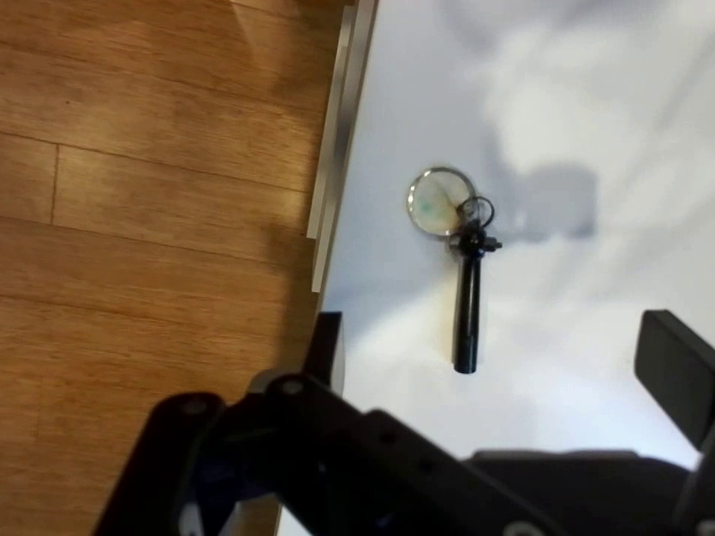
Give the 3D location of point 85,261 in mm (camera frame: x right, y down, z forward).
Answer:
(-496, -11, 1026)

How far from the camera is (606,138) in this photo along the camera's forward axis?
24.8 centimetres

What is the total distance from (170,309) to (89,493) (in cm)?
42.3

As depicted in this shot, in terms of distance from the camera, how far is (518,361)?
10.49 inches

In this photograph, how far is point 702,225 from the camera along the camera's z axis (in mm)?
258

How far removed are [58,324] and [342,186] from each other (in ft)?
3.21

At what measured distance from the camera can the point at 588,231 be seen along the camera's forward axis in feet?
0.84

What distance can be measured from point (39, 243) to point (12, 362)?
9.30 inches

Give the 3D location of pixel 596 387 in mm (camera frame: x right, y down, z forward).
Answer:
(122, 61, 272)

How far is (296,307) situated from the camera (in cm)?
107.4

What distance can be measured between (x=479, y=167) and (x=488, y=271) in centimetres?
4.9

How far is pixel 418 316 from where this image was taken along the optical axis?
25.8 cm

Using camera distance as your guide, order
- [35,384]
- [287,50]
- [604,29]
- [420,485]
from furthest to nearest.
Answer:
[35,384], [287,50], [604,29], [420,485]

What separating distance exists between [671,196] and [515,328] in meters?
0.10

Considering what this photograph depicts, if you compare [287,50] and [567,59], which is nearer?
[567,59]

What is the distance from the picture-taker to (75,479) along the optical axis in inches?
43.91

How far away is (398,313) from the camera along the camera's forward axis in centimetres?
25.7

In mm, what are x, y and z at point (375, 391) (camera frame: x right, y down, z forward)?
(9, 60, 265)

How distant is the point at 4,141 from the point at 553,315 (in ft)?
3.37

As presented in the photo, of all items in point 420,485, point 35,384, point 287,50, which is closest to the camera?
point 420,485

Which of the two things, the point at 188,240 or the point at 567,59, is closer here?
the point at 567,59

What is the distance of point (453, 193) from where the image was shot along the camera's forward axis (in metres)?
0.25

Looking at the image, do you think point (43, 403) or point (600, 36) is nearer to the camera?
point (600, 36)
